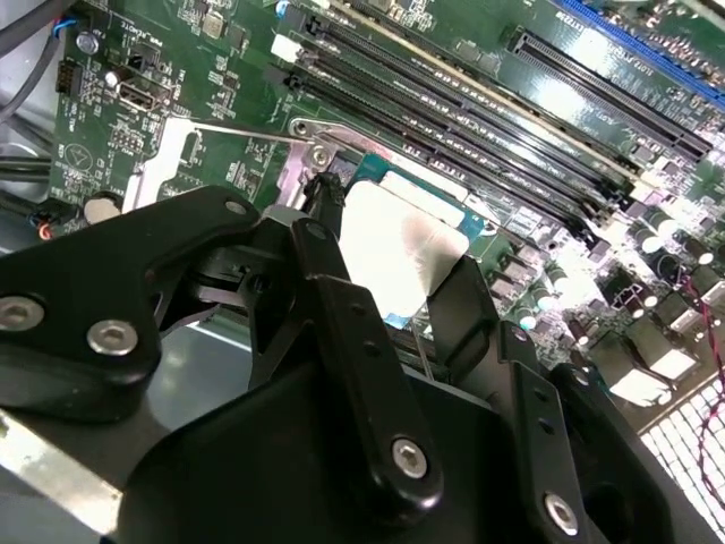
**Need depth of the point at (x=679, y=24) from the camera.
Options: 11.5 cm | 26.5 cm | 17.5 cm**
11.5 cm

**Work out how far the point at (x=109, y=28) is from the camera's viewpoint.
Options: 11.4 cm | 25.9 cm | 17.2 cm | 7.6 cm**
17.2 cm

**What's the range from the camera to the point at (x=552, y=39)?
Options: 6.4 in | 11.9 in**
6.4 in

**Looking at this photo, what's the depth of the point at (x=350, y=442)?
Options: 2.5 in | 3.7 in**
2.5 in

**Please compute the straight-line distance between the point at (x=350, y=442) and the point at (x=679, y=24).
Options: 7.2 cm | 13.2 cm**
13.2 cm

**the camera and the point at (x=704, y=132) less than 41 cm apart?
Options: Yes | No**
Yes

